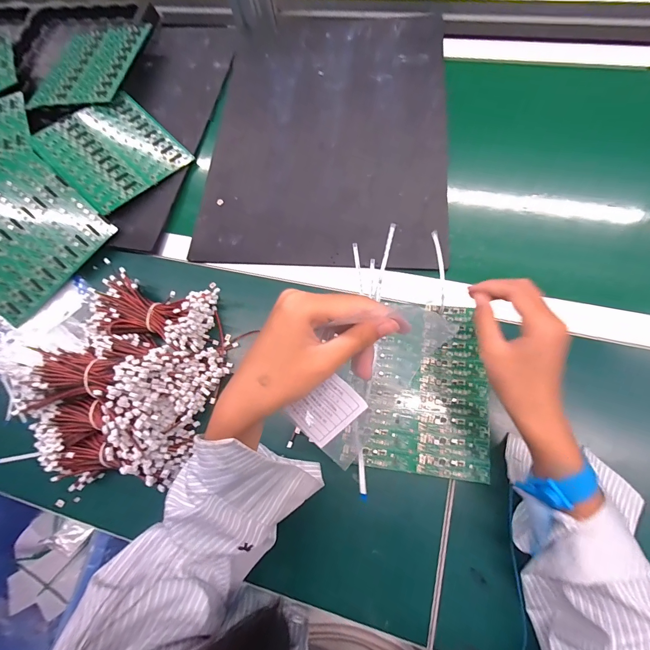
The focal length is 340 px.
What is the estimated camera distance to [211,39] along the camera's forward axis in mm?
628

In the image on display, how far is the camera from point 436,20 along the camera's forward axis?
1.848 feet

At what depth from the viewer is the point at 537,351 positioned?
0.851ft

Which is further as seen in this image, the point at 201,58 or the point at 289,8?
the point at 289,8

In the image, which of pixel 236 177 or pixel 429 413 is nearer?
pixel 429 413

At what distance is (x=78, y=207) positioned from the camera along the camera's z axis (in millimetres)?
491

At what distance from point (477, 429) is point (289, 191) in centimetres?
40.9

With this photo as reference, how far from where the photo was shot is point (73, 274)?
487mm

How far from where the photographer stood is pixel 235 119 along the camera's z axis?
562 mm

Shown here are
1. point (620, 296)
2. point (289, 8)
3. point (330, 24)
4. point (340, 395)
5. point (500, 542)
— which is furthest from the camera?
point (289, 8)

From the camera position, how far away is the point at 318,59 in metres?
0.578

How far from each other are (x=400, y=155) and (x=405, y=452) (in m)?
0.417

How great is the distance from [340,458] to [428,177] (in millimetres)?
403

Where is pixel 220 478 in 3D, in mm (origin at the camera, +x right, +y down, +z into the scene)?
(-79, 116, 255)

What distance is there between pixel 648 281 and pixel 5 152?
99.3 centimetres

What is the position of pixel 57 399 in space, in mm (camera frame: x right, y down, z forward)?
(-301, 84, 379)

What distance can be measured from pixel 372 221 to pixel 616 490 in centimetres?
40.3

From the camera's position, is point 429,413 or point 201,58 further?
point 201,58

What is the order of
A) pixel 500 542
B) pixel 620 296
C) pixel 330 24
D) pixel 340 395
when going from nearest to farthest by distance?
pixel 340 395 < pixel 500 542 < pixel 620 296 < pixel 330 24

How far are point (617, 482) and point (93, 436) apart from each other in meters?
0.563

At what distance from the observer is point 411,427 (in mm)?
384

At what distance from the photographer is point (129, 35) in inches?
23.81

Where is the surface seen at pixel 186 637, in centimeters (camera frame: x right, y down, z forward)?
(-9.6, 21.8, 23.5)
